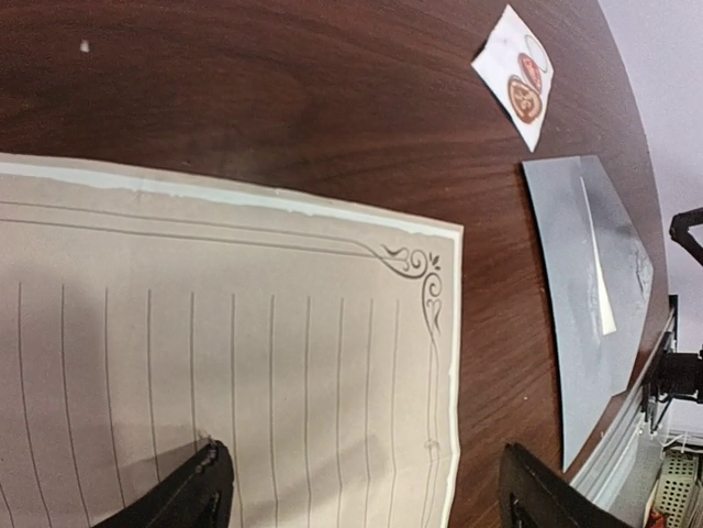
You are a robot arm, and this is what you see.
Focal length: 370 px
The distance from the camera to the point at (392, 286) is 5.3in.
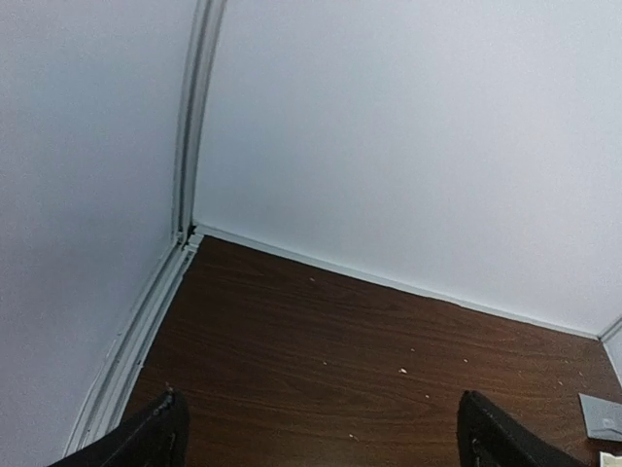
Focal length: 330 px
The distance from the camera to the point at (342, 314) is 20.4in.
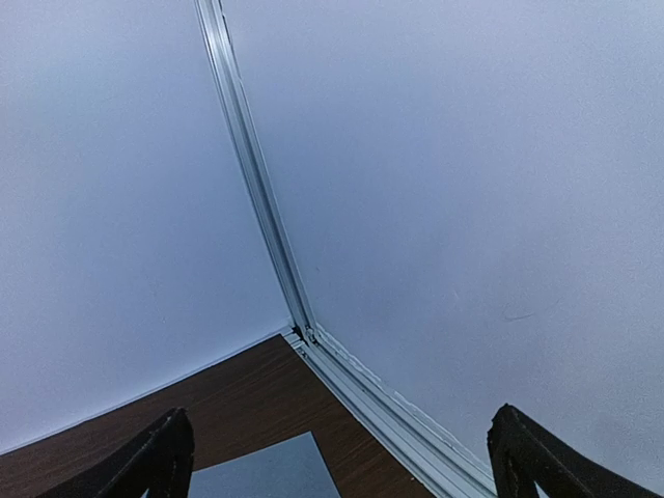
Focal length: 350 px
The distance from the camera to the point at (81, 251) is 16.5in.
